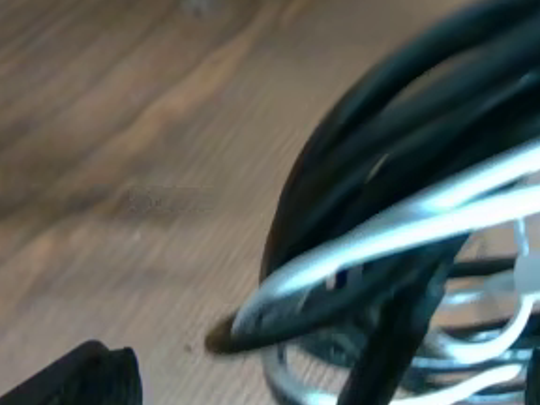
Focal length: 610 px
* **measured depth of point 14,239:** 0.274m.
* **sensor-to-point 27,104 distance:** 0.295m.
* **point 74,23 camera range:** 0.317m.
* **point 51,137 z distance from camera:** 0.294m.
